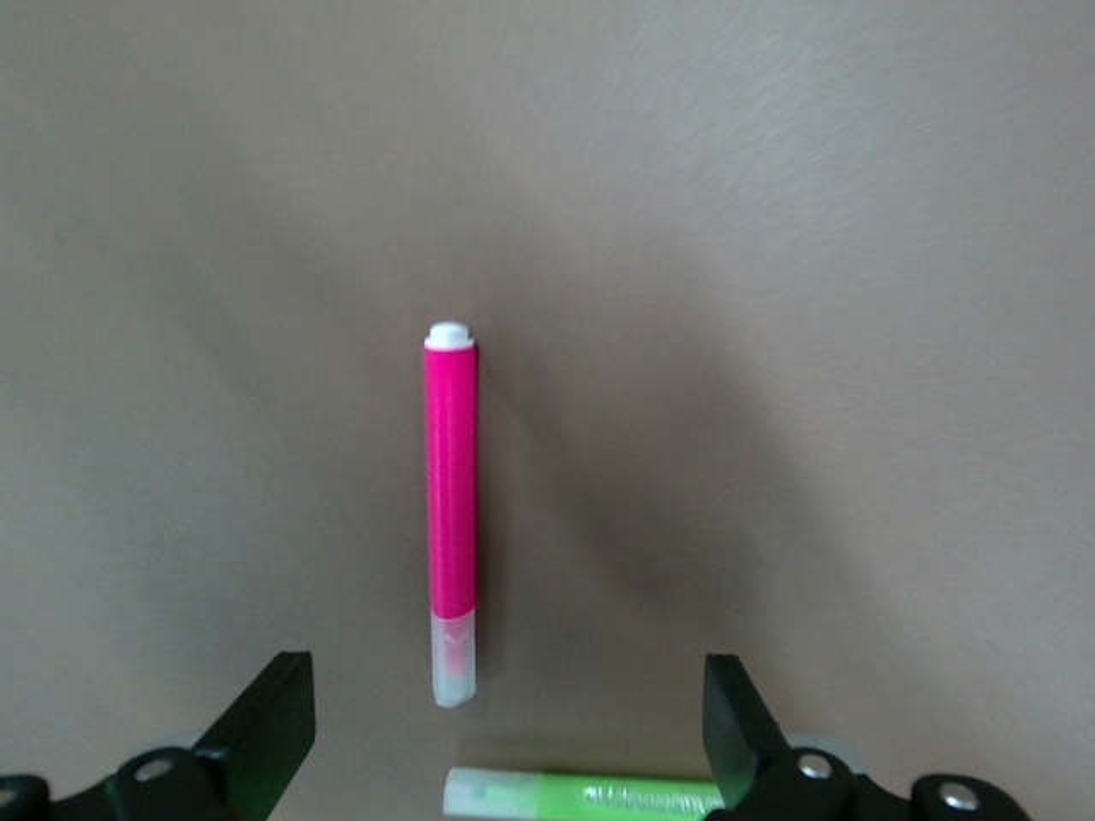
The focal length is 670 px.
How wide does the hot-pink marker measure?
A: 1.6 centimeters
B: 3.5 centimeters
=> A
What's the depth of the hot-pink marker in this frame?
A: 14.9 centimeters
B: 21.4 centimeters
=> B
